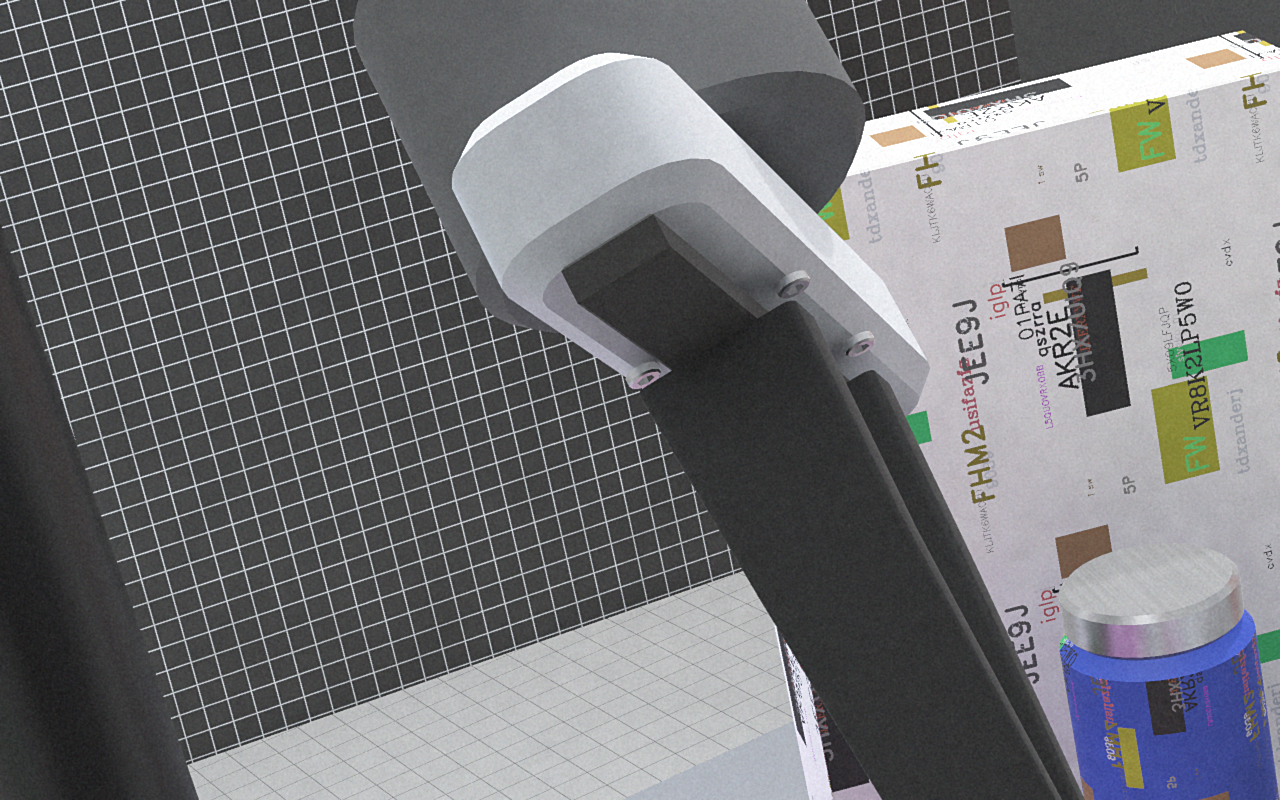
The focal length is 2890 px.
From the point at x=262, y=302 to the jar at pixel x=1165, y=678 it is 2.29 meters.
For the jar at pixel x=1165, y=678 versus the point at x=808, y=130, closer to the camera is the point at x=808, y=130.
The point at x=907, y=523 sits 0.38 meters from the camera.
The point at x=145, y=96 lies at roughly 2.99 meters from the camera.
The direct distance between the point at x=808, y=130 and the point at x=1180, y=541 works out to 0.57 meters.
